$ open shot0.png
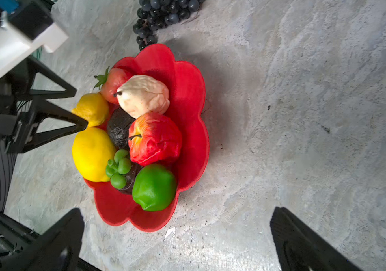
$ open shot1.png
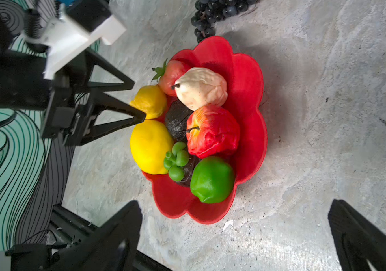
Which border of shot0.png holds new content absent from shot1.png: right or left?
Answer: Right
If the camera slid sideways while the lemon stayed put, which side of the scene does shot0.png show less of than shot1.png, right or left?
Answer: Left
